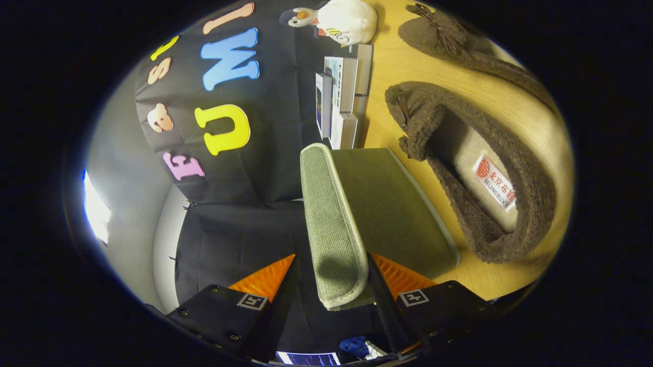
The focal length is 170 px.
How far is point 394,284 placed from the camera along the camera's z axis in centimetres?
8.5

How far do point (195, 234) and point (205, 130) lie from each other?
2.567 ft

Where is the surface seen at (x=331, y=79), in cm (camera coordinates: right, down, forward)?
(0.2, -35.0, 36.6)

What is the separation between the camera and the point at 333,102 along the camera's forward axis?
40.7 cm

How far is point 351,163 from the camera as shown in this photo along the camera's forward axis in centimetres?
26.9

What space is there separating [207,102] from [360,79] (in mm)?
775

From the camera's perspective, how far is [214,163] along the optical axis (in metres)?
0.866

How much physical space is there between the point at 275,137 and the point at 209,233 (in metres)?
0.828

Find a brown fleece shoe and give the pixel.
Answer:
(535,193)

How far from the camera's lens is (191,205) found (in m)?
0.989

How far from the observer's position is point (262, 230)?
958 mm

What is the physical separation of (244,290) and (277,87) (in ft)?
2.690

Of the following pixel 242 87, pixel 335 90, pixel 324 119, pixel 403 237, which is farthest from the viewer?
pixel 242 87

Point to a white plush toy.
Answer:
(347, 20)

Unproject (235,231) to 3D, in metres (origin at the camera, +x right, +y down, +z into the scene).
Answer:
(-0.610, 0.303, 0.916)

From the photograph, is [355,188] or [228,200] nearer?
[355,188]

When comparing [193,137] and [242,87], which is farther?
[193,137]

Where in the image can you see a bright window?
(94, 209)

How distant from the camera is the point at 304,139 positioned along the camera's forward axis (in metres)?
0.852

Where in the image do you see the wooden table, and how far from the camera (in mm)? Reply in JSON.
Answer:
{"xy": [397, 76], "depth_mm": 213}

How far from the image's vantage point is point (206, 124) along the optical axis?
656 mm
